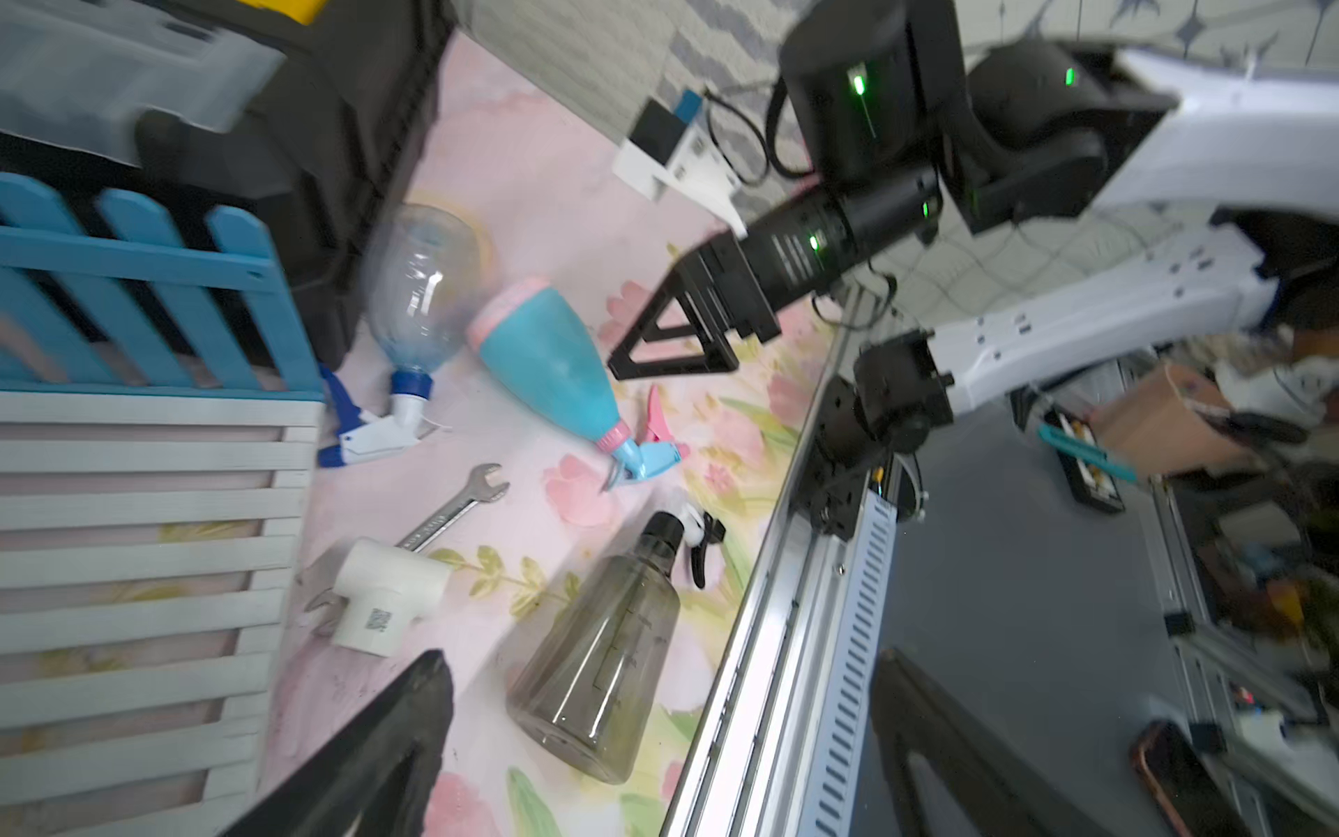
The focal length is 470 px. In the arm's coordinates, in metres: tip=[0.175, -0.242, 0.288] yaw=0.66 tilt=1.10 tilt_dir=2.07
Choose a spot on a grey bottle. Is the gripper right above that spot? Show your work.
Grey bottle: pixel (579, 699)
Going straight down, the gripper lands at: (545, 728)
Offset right in the image: about 0.016 m
Offset up in the image: about 0.013 m
Image right, in the arm's axes = (cos(yaw), sin(yaw)) = (cos(0.66), sin(0.66)) = (0.790, 0.613)
Image up, in the arm's axes = (-sin(yaw), cos(yaw)) = (-0.613, 0.790)
Move = offset right * image right + offset up * image up = 0.016 * (0.790, 0.613) + 0.013 * (-0.613, 0.790) = (0.005, 0.020) m
New position = tip + move = (0.175, -0.242) + (0.005, 0.020) = (0.180, -0.222) m
Length of the move = sqrt(0.005^2 + 0.020^2) = 0.021 m
Lined up (within 0.02 m)? 0.021 >= 0.02, so no
